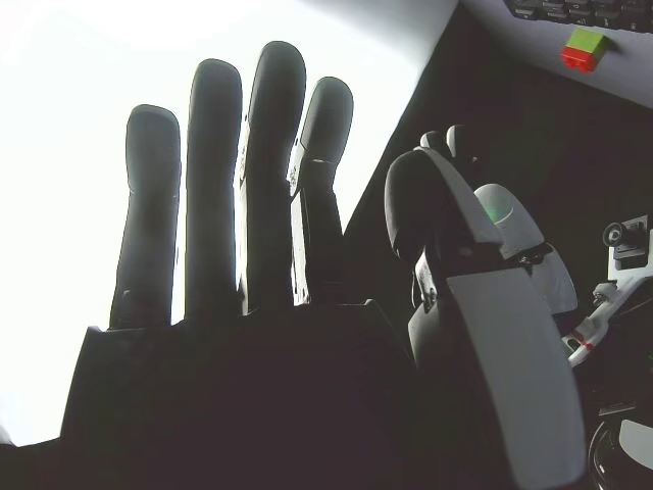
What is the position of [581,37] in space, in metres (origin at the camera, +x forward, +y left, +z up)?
(0.328, -0.274, 0.245)

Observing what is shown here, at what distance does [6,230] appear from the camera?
0.310 m

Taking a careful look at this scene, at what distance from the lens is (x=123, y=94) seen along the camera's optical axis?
309mm

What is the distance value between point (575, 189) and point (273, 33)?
515mm

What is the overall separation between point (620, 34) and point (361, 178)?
0.374 meters

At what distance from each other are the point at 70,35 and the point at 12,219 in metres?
0.187

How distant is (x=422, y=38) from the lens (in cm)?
47.3

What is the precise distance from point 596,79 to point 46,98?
675 millimetres

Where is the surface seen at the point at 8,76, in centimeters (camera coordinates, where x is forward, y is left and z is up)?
(25.4, 27.1, 15.9)

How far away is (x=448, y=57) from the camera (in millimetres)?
510

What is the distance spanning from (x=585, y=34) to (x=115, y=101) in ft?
1.625

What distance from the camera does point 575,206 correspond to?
20.54 inches

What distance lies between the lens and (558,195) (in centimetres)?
52.9

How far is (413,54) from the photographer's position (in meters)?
0.484

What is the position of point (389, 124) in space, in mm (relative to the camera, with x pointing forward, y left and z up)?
(546, -103, 235)

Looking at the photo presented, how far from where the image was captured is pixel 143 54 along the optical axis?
0.986 feet

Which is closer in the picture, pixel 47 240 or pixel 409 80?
pixel 47 240

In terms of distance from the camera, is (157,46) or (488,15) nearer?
(157,46)

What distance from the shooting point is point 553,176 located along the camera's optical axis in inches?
20.76

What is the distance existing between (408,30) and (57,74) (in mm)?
431
